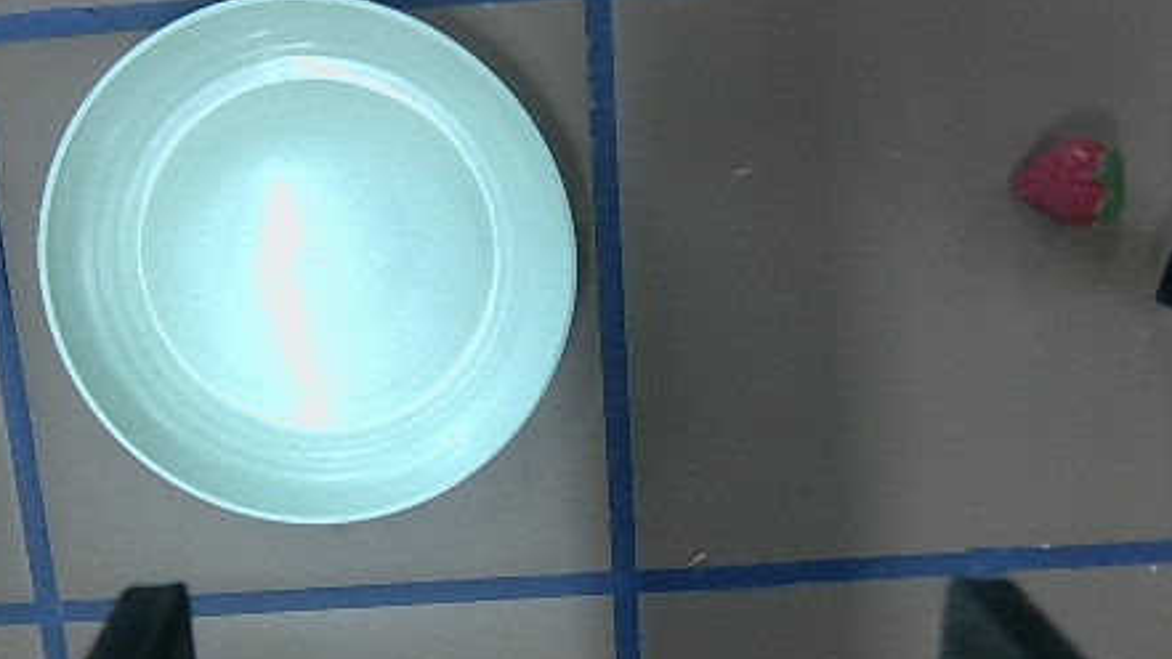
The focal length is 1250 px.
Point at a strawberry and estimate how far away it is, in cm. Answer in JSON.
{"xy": [1072, 179], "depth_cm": 43.7}
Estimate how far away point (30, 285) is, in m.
0.484
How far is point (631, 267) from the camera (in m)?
0.474
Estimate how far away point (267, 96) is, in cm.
45.8
